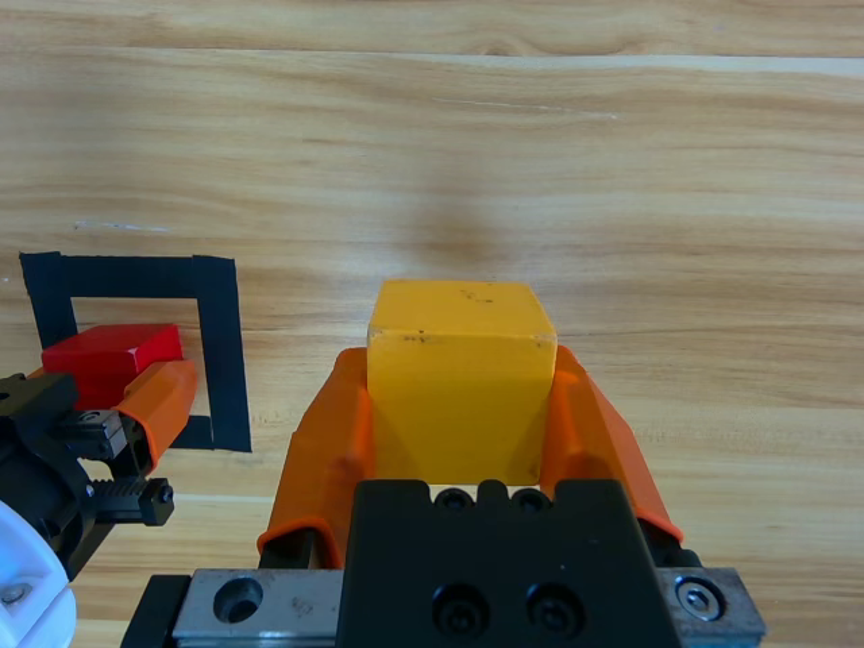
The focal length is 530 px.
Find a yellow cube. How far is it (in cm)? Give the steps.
Position in the image: (461, 350)
Opposite edges: (367, 380), (549, 384)
Size in the image = sqrt((549 - 367)^2 + (384 - 380)^2) = 182 px
Real size: about 4.0 cm
Depth = focal length * real size / size in the image = 530 * 4.0 / 182 = 11.6 cm
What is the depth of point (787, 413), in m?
0.26
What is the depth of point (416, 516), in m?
0.07
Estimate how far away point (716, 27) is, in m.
0.21
